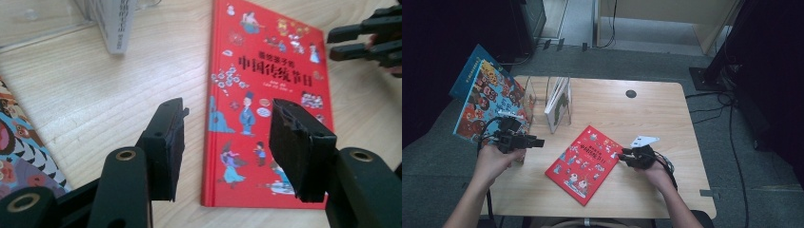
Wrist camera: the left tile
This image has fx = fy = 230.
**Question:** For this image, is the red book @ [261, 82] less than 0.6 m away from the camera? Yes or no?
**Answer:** Yes

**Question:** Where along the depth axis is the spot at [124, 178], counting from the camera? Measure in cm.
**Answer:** 6.2 cm

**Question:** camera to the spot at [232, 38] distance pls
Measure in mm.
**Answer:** 264 mm

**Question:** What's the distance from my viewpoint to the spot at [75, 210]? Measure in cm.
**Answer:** 6.5 cm

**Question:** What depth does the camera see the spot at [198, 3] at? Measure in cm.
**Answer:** 27.3 cm

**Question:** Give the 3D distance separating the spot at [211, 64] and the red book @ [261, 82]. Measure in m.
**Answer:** 0.063 m

